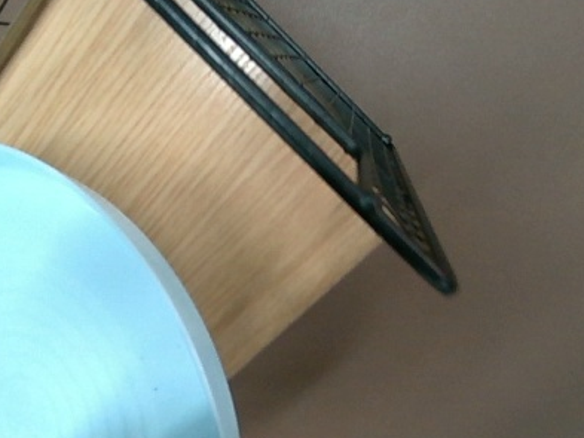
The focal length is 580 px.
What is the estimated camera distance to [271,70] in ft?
0.55

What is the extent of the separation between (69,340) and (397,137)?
243 mm

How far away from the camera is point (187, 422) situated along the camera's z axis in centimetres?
16.5

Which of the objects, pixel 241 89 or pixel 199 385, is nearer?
pixel 241 89

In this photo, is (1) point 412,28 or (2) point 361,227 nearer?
(2) point 361,227

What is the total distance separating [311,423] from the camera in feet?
1.38

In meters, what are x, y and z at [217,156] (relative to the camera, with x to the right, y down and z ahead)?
(-0.028, -0.023, 0.215)

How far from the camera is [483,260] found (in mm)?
376

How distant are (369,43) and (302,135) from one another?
0.25 metres

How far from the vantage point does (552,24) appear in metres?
0.34

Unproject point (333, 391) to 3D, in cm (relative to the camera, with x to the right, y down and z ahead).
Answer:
(3.0, 12.6, 41.2)

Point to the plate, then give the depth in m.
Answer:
[17, 373], 0.199 m

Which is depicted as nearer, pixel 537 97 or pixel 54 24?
pixel 54 24

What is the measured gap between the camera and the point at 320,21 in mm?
352

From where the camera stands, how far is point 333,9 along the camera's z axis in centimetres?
35.0

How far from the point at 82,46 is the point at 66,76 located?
13 mm

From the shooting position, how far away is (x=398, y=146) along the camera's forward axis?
364 millimetres

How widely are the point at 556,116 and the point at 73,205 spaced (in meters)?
0.29
